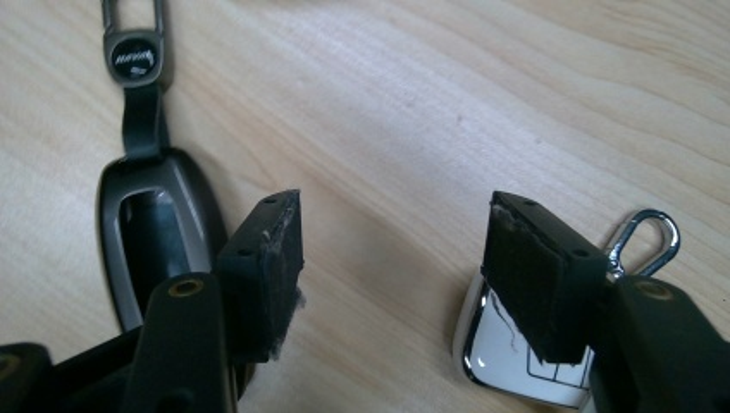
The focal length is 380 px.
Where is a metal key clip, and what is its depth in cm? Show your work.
Pixel: (135, 50)
Opposite edges: (104, 46), (164, 43)
Size in pixels = sqrt((164 - 104)^2 + (46 - 43)^2) = 60 px
Actual size ≈ 2.0 cm
Distance from the camera = focal length * actual size / size in pixels = 380 * 2.0 / 60 = 12.7 cm
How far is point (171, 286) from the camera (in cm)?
6.7
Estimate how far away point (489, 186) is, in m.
0.146
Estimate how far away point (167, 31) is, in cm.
13.9
